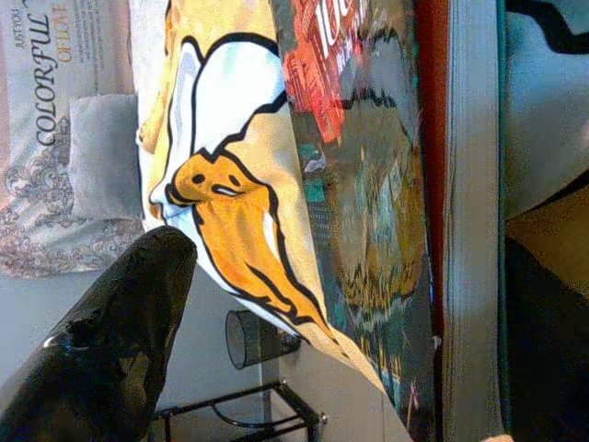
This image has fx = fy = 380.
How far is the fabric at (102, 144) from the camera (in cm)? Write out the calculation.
Actual size ≈ 29.2 cm
Edges: (100, 96), (106, 218)
Apparent size = √((106 - 100)² + (218 - 96)²) = 122 px
Distance from the camera = focal length · actual size / apparent size = 380 · 29.2 / 122 = 91.0 cm
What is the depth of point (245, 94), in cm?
22.7
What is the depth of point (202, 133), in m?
0.26
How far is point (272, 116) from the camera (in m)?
0.21
